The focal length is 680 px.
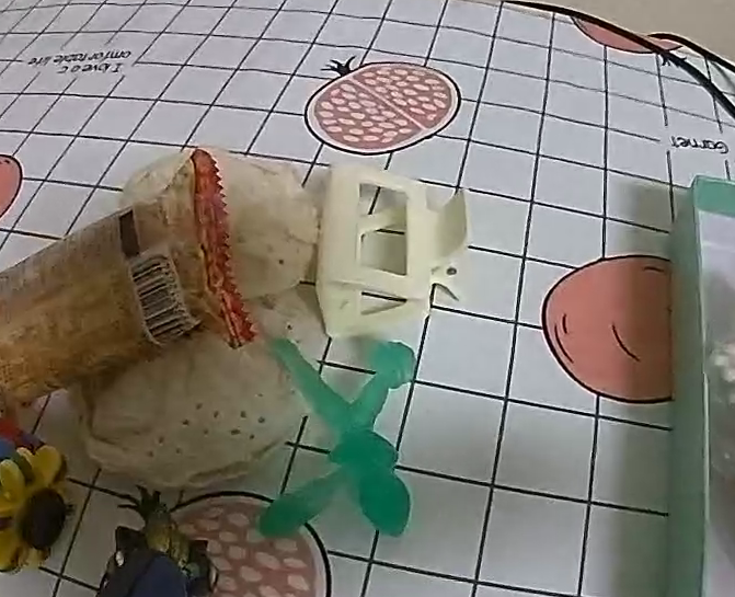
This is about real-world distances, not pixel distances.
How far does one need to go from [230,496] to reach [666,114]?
247 millimetres

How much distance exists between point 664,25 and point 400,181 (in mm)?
269

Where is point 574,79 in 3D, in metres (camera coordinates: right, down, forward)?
(0.094, -0.105, 0.294)

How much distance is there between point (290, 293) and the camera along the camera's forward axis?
7.47 inches

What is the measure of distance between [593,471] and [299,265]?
4.08 inches

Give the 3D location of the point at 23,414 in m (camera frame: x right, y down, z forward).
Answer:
(-0.110, 0.033, 0.190)

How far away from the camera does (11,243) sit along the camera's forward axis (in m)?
0.235

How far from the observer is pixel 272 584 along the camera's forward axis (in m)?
0.165

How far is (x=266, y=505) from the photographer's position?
177 millimetres

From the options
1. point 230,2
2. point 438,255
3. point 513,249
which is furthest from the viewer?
point 230,2

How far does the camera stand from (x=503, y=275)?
0.225 meters

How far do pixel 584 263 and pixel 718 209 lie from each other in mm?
55

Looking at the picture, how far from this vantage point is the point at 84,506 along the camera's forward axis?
177 mm

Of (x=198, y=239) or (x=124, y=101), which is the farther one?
(x=124, y=101)

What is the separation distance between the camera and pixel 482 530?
17.4cm

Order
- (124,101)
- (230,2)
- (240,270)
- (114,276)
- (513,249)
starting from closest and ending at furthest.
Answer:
(114,276) < (240,270) < (513,249) < (124,101) < (230,2)

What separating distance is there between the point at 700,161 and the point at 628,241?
0.225 feet

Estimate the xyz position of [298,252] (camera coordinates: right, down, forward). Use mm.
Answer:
(-20, -13, 191)

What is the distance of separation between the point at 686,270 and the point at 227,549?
164 mm

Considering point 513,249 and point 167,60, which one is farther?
point 167,60

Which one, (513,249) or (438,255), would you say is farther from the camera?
(513,249)

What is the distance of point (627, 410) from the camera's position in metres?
0.194

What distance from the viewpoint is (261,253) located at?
18.4cm
